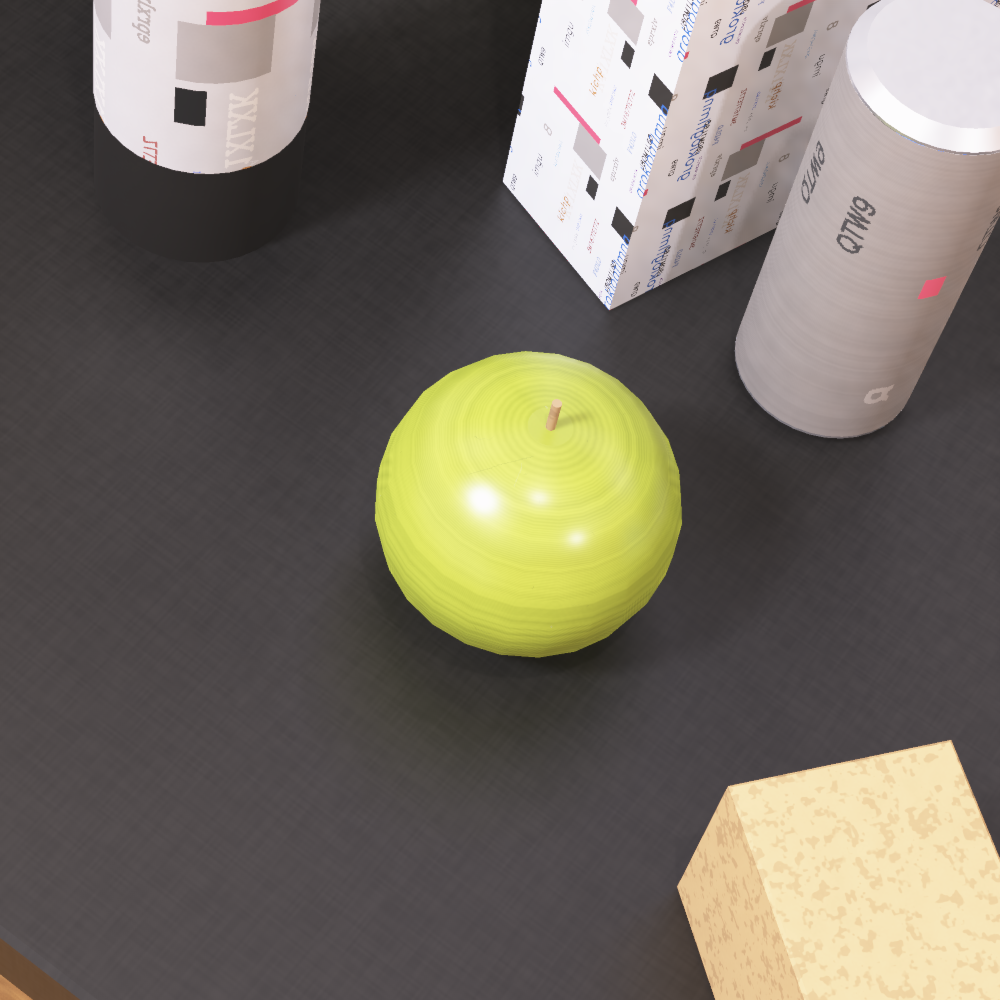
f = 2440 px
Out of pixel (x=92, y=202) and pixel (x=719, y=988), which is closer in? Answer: pixel (x=719, y=988)
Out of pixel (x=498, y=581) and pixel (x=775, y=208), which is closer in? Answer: pixel (x=498, y=581)
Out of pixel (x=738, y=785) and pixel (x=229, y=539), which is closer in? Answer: pixel (x=738, y=785)
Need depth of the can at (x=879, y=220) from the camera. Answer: 0.615 metres
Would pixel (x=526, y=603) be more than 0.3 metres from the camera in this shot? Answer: yep
